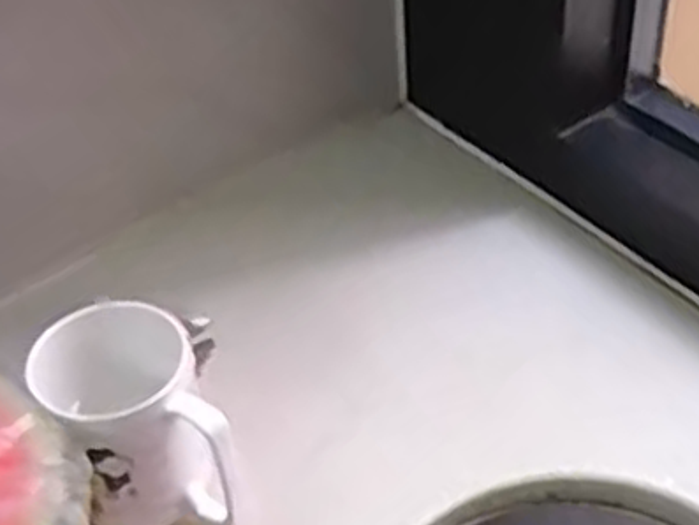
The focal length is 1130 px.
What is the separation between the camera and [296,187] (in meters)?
0.76

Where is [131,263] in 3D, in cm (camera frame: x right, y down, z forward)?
(-13.5, 0.1, 70.4)

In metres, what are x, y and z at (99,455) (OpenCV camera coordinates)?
(-0.113, 0.087, 0.514)

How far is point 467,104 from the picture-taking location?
736 mm

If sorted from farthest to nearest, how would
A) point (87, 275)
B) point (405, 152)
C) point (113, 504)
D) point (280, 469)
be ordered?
1. point (405, 152)
2. point (87, 275)
3. point (280, 469)
4. point (113, 504)

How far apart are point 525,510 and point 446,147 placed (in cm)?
29.6

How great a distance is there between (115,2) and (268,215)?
0.540 ft

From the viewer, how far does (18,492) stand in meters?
0.45

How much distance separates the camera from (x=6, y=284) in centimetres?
70.4

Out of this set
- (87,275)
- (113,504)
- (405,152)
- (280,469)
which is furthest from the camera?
(405,152)

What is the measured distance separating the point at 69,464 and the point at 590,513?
0.917 feet

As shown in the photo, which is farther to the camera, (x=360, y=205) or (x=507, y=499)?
(x=360, y=205)

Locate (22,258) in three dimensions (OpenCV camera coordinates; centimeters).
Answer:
(-20.3, -0.3, 70.9)

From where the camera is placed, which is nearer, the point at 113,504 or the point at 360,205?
the point at 113,504

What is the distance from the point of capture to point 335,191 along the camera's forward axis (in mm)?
762

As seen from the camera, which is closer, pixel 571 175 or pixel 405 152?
pixel 571 175

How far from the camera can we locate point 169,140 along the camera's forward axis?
2.449ft

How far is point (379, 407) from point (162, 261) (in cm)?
17.6

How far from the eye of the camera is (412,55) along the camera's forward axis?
787 mm

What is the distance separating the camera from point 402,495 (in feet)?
1.89

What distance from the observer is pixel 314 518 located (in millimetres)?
576

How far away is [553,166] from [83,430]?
1.152ft

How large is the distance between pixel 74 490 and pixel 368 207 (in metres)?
0.34
